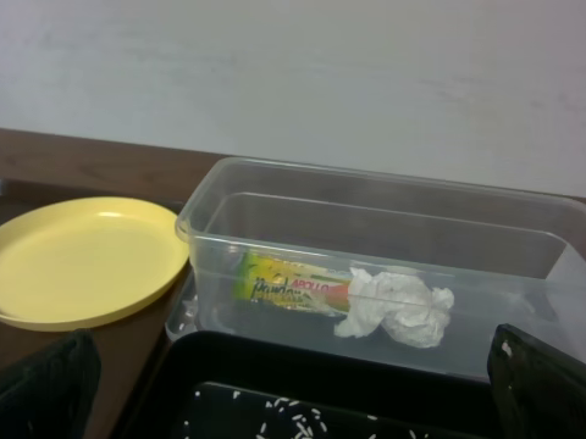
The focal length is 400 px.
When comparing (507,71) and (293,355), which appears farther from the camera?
(507,71)

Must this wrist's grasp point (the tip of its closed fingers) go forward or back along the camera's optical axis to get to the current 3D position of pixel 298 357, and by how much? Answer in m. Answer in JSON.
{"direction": "forward", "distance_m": 0.161}

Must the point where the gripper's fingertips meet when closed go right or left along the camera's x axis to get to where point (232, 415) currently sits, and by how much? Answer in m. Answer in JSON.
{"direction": "left", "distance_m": 0.037}

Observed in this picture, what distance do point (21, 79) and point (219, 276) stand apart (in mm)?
554

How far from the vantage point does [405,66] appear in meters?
0.539

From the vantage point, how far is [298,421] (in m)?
0.255

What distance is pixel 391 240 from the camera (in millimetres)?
374

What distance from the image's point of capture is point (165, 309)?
0.320 m

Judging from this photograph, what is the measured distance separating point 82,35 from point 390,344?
0.581 meters

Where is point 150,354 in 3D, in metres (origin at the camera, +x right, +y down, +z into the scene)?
(-0.102, 0.097, 0.282)

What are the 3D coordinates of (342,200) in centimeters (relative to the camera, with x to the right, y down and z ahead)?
(4.4, -1.7, 35.7)

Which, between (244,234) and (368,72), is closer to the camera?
(244,234)

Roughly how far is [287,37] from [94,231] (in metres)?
0.352

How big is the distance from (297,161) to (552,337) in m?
0.426

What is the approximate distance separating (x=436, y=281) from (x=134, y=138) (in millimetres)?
535

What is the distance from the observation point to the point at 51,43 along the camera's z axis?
565mm

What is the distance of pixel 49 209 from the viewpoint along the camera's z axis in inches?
15.75

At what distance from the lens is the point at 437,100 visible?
0.556 m

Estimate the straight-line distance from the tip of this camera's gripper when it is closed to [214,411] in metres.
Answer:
0.190

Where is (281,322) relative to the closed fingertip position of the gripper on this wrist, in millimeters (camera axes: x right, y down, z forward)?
(-7, 40, 192)

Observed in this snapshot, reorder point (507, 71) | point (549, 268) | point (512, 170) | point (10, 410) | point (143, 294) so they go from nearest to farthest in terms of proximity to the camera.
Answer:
point (10, 410) < point (143, 294) < point (549, 268) < point (507, 71) < point (512, 170)

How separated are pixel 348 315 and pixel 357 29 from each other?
406mm

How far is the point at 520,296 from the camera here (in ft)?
0.806

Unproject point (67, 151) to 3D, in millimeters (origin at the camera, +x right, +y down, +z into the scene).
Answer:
(-335, -101, 579)

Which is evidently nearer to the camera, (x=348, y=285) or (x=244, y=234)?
(x=348, y=285)

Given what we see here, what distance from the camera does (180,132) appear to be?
0.613 metres

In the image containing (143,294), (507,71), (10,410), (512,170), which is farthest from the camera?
(512,170)
